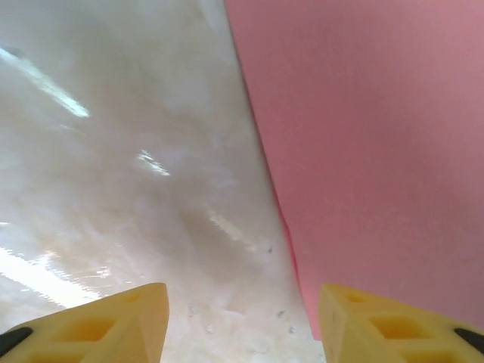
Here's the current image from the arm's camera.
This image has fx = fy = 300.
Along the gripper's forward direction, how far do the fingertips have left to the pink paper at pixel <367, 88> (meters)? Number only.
0.10
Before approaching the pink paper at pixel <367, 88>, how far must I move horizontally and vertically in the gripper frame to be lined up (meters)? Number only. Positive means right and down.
(0.07, -0.05)
